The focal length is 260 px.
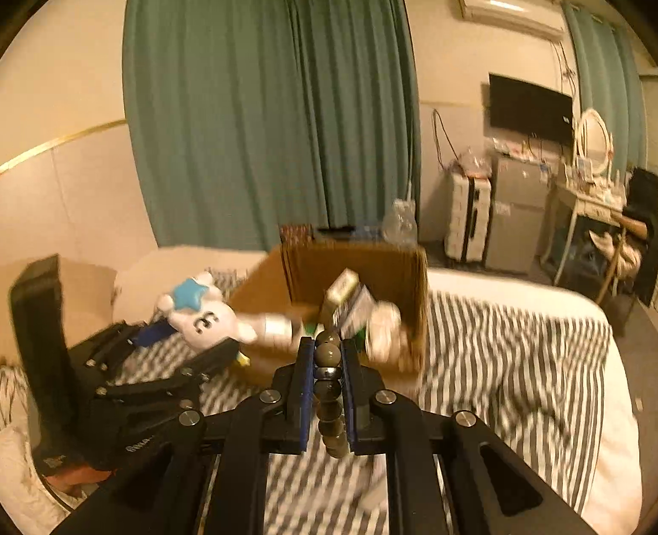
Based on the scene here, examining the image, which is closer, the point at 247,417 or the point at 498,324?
the point at 247,417

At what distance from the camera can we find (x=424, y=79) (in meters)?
1.499

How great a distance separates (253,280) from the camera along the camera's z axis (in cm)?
42.8

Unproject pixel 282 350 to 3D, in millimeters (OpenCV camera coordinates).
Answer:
(-52, 92, 281)

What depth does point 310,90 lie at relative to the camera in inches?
71.49

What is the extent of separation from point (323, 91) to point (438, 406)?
7.318 ft

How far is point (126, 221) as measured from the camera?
745 millimetres

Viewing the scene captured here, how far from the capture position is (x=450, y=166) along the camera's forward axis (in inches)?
66.93

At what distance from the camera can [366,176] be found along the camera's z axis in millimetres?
2088

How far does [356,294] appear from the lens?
1.472 ft

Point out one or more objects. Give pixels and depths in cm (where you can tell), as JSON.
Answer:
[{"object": "grey-striped sheet", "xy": [518, 353], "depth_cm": 33.4}, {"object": "dark bead bracelet", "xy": [328, 383]}, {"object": "box", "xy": [412, 290]}]

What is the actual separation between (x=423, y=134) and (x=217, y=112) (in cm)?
144.2

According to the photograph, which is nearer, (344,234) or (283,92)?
(283,92)

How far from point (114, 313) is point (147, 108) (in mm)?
808

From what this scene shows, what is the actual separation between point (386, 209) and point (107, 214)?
6.414 ft

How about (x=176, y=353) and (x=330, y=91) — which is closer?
(x=176, y=353)

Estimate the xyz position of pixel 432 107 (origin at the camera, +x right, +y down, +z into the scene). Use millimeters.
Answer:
(766, -1198, 1585)

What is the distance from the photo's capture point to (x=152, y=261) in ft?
2.686
